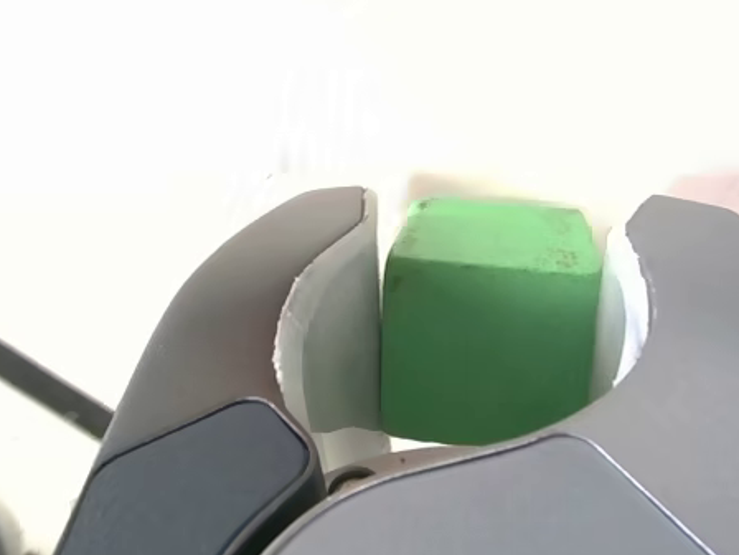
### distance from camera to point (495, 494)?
~2.3 in

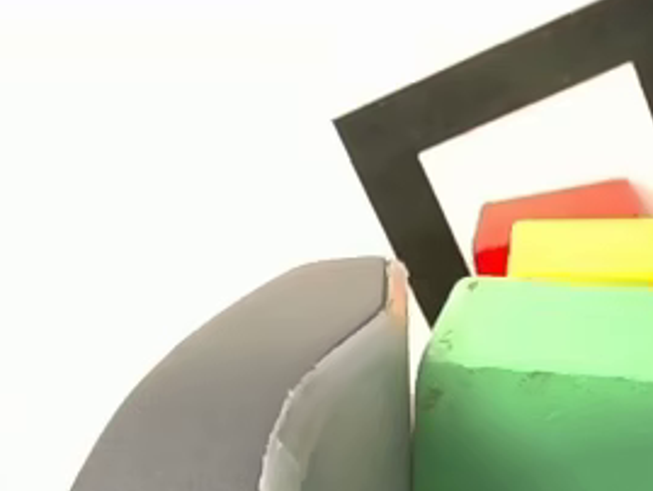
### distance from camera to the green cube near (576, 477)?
~4.1 in

